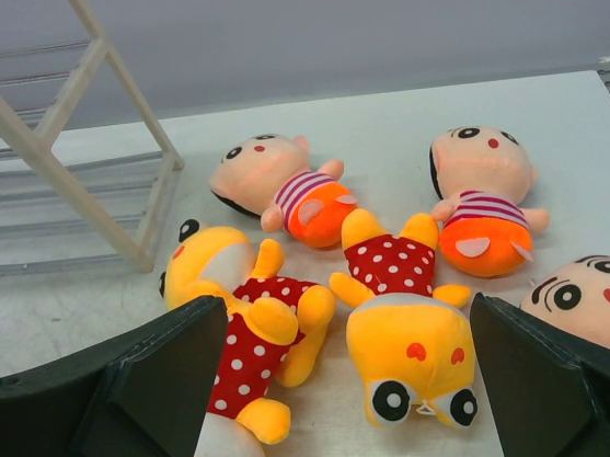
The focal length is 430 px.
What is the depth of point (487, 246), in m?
0.393
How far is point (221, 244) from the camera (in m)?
0.411
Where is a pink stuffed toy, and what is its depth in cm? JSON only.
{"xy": [607, 300], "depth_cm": 31.6}
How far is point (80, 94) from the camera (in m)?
0.418
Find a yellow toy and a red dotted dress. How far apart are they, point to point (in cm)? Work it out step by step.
Yellow toy: at (407, 331), depth ~ 32.9 cm
Red dotted dress: at (390, 263), depth ~ 39.7 cm
Difference across the image ~ 4.9 cm
Depth difference = 39.7 - 32.9 = 6.8 cm
Distance = sqrt(difference across the image**2 + depth difference**2) = sqrt(4.9**2 + 6.8**2) = 8.4 cm
